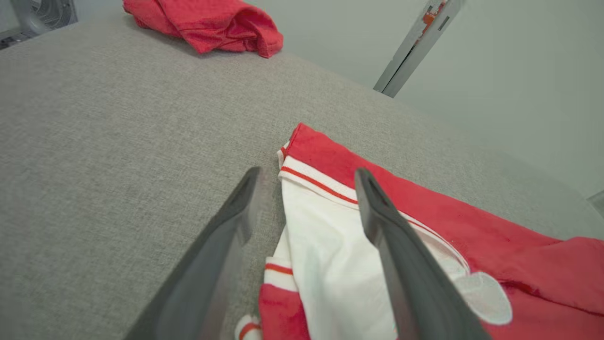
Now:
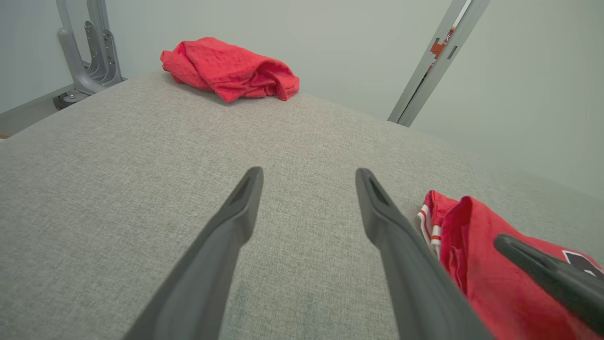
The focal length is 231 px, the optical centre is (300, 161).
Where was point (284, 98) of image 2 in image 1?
[265, 55]
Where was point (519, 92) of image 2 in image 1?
[502, 71]
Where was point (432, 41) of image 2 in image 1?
[424, 9]
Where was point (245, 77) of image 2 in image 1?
[221, 25]
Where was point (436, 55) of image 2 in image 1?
[426, 25]
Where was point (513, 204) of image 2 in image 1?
[487, 180]
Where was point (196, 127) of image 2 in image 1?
[162, 80]
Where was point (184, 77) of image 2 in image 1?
[149, 20]
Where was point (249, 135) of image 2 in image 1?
[226, 92]
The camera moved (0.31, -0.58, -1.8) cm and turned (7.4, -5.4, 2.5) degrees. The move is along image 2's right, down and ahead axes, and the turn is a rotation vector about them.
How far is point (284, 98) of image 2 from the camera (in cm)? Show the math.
Match in image 1: (265, 55)
Lens distortion: small
Without the rotation = (265, 55) rotated by (-7.4, 5.4, -2.5) degrees = (284, 91)
Parallax in y = 91 − 98 = -7 px, too small to triangulate
Depth by eye ≈ 36.8 cm
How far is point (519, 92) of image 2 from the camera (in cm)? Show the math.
Match in image 1: (502, 71)
Lens distortion: too large to triangulate
Depth by eye ≈ 60.9 cm
